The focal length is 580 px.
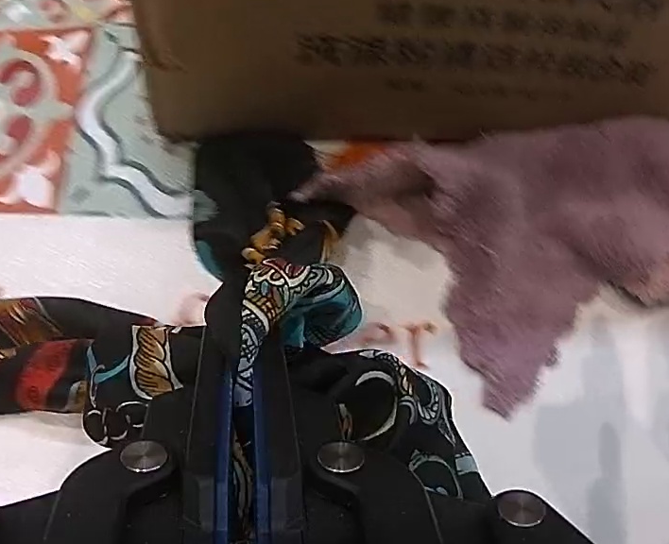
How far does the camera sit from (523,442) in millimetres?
196

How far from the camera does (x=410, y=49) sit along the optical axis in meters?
0.175

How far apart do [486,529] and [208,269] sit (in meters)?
0.149

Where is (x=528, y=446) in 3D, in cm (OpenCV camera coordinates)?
(7.1, 6.3, 19.5)

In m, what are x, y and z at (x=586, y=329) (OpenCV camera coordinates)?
(0.100, 0.024, 0.214)

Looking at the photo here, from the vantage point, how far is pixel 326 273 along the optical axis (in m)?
0.128

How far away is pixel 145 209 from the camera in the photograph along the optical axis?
0.209 meters

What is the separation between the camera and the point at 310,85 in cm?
18.9

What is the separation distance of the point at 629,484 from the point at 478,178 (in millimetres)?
133

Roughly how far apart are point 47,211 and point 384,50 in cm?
13.8

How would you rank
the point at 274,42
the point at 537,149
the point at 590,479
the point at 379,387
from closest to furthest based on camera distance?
the point at 379,387
the point at 274,42
the point at 590,479
the point at 537,149

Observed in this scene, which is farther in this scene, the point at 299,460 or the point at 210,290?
the point at 210,290

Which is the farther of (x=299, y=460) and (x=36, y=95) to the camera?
(x=36, y=95)

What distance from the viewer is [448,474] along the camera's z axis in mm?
123

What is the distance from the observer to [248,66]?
178 millimetres

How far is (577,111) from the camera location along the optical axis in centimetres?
21.4

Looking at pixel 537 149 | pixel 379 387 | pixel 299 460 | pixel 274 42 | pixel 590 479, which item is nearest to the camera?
pixel 299 460

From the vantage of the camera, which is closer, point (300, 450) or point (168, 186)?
point (300, 450)

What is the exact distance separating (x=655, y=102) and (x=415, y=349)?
0.466ft

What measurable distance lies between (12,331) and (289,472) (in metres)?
0.124

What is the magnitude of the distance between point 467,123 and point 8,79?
0.201 metres

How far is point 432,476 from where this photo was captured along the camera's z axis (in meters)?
0.122

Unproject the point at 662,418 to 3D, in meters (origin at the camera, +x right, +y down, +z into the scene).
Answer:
(0.135, 0.062, 0.205)
